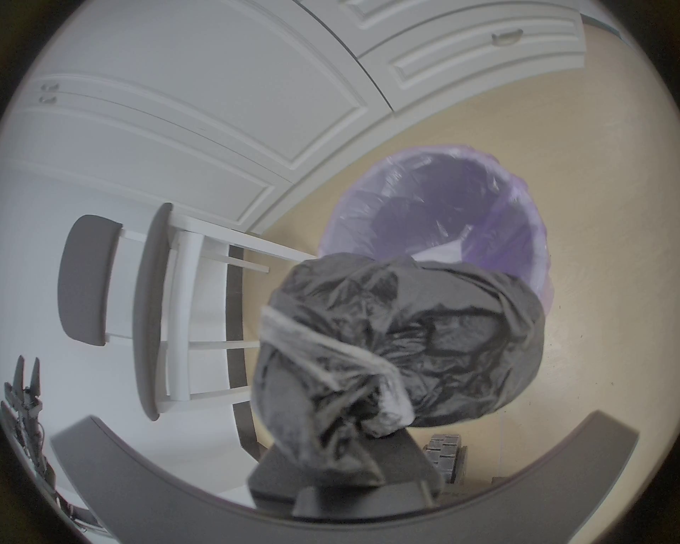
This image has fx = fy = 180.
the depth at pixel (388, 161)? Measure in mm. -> Roughly 182 mm from the viewpoint.
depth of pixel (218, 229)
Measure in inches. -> It's about 12.0 in away.
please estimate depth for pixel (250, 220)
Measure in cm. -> Estimated at 77.3 cm.
